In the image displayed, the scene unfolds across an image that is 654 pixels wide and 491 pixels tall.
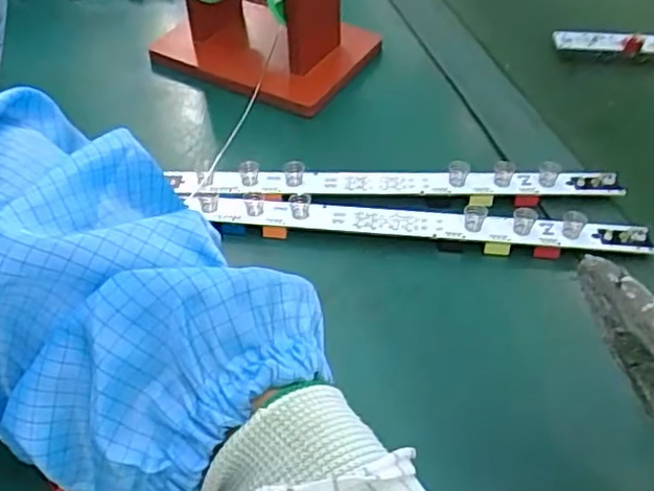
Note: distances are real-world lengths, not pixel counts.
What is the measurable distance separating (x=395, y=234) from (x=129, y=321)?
0.185m

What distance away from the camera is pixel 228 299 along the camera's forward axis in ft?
0.621

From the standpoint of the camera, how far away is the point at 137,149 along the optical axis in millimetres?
244

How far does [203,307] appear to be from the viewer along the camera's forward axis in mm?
188

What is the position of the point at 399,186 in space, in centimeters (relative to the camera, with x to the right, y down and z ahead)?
(4.0, -3.3, 36.9)

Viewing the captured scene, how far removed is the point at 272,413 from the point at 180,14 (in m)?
0.425

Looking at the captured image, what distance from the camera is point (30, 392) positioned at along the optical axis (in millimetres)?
197

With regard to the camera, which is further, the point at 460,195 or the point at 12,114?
the point at 460,195

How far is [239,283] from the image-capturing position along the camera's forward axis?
0.194 m

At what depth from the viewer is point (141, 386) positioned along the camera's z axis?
19.4cm

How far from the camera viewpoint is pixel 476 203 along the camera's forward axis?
36.2cm

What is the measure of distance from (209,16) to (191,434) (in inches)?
13.85

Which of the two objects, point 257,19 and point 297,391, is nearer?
point 297,391

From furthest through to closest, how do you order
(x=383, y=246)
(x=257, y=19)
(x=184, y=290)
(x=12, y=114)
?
(x=257, y=19), (x=383, y=246), (x=12, y=114), (x=184, y=290)

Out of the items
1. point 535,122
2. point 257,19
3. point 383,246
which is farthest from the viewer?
point 257,19

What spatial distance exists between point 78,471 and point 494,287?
0.210 meters

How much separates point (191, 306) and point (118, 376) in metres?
0.029

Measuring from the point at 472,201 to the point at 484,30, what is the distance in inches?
8.07

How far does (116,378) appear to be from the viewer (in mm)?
189

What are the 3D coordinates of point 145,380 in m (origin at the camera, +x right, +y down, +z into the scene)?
(-0.053, 0.040, 0.194)

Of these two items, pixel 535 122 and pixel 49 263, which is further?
pixel 535 122

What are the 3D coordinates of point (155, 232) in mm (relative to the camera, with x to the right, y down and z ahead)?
(-54, -4, 210)

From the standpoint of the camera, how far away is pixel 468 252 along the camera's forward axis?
344 mm
